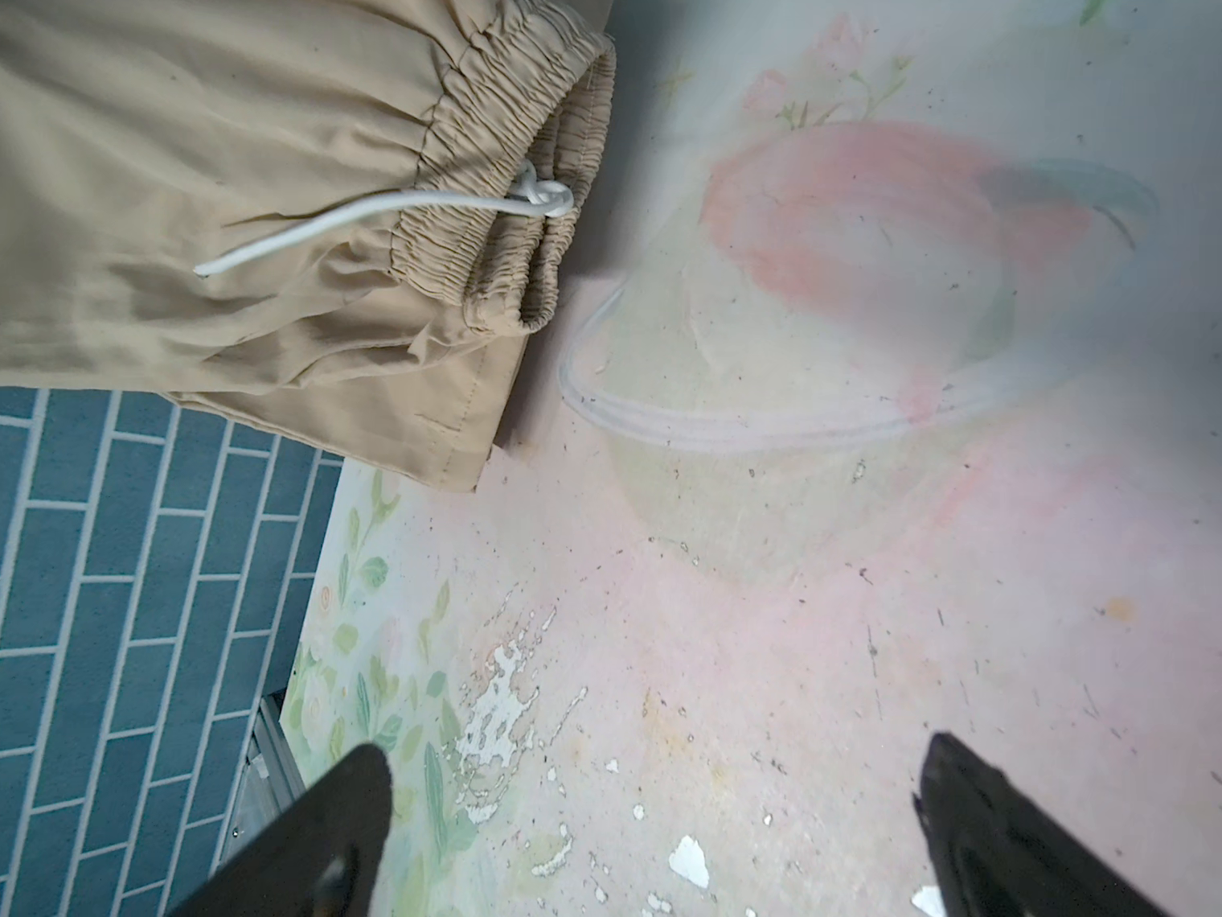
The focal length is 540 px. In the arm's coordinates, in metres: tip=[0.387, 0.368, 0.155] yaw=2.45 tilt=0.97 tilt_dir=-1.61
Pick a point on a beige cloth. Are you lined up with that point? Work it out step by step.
Beige cloth: at (115, 114)
Spot straight below the gripper: (894, 679)
Error right in the image ≈ -0.183 m
Error up in the image ≈ 0.187 m
Image right, in the arm's axes = (cos(yaw), sin(yaw)) = (cos(2.45), sin(2.45)) = (-0.770, 0.638)
Image up, in the arm's axes = (-sin(yaw), cos(yaw)) = (-0.638, -0.770)
Move = error right · image right + error up · image up = -0.183 · (-0.770, 0.638) + 0.187 · (-0.638, -0.770) = (0.022, -0.261) m
Goal = tip + move = (0.387, 0.368) + (0.022, -0.261) = (0.409, 0.107) m
Length of the move = √(0.022² + (-0.261)²) = 0.262 m
Lined up (within 0.02 m)? 0.262 ≥ 0.02, so no
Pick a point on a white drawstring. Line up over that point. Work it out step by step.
White drawstring: at (539, 198)
Spot straight below the gripper: (894, 679)
Error right in the image ≈ -0.112 m
Error up in the image ≈ 0.197 m
Image right, in the arm's axes = (cos(yaw), sin(yaw)) = (cos(2.45), sin(2.45)) = (-0.770, 0.638)
Image up, in the arm's axes = (-sin(yaw), cos(yaw)) = (-0.638, -0.770)
Move = error right · image right + error up · image up = -0.112 · (-0.770, 0.638) + 0.197 · (-0.638, -0.770) = (-0.039, -0.223) m
Goal = tip + move = (0.387, 0.368) + (-0.039, -0.223) = (0.348, 0.145) m
Length of the move = √((-0.039)² + (-0.223)²) = 0.226 m
Lined up before the move (within 0.02 m)? 0.226 ≥ 0.02, so no
